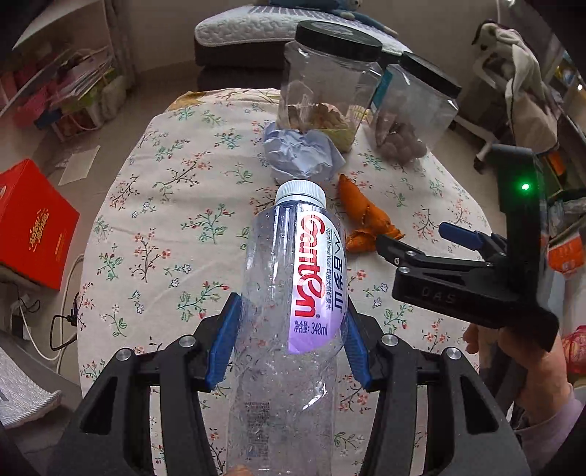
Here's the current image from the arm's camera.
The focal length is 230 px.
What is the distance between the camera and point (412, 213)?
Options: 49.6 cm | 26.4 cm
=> 26.4 cm
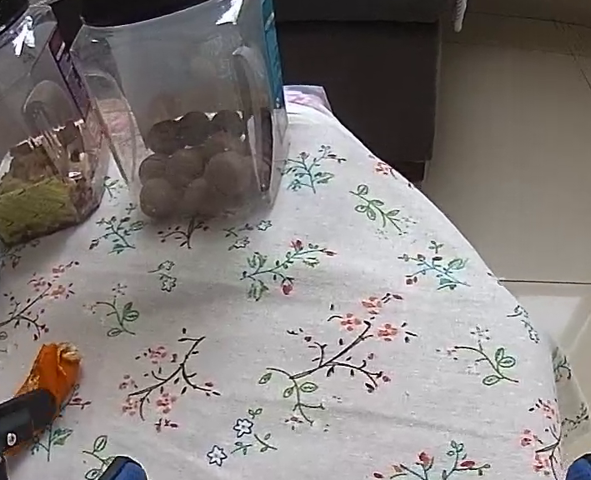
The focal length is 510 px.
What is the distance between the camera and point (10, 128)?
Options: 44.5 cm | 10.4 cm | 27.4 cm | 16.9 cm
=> 27.4 cm
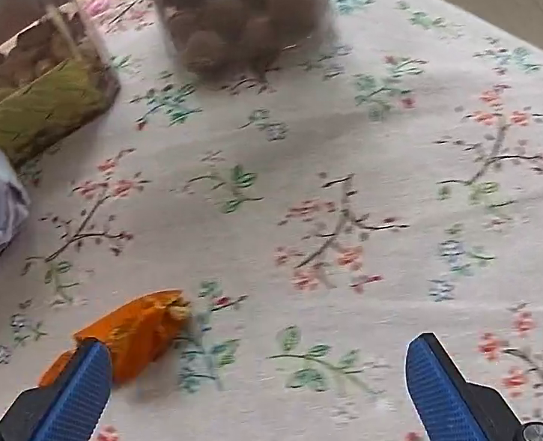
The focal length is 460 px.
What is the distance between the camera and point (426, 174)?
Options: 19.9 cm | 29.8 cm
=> 19.9 cm
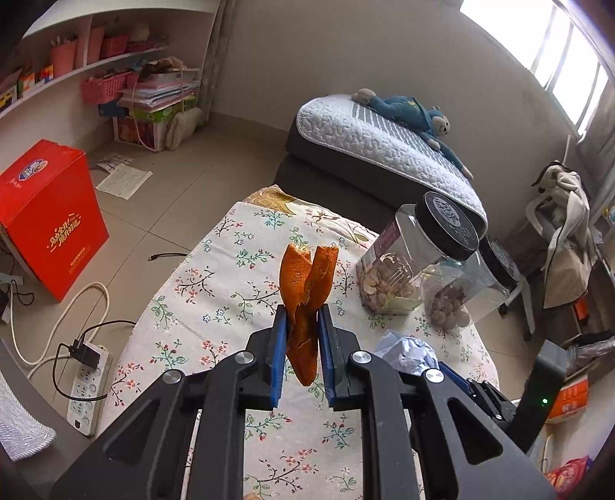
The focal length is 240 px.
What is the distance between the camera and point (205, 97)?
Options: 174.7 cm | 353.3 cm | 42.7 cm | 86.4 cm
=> 86.4 cm
